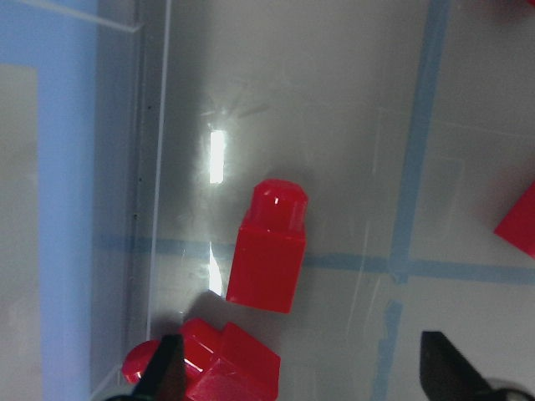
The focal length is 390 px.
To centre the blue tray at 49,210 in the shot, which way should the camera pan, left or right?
Left.

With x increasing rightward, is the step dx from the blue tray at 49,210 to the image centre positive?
Yes.

